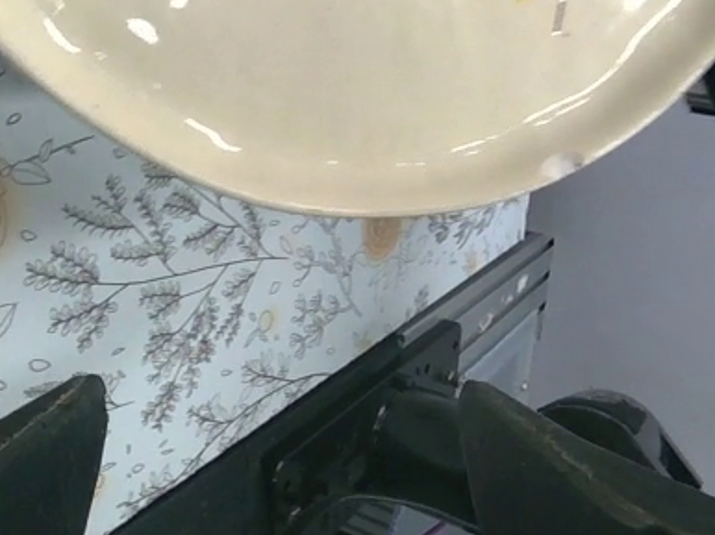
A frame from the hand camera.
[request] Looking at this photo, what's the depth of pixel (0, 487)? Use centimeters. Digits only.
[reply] 9.0
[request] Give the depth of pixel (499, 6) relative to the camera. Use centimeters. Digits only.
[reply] 16.4
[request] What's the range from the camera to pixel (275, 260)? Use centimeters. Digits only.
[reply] 28.4
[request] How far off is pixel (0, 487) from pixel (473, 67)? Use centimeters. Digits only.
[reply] 12.7
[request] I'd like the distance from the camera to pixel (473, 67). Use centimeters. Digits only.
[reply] 16.5
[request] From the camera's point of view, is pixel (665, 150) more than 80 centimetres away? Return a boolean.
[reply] false
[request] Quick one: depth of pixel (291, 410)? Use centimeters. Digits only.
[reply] 32.1
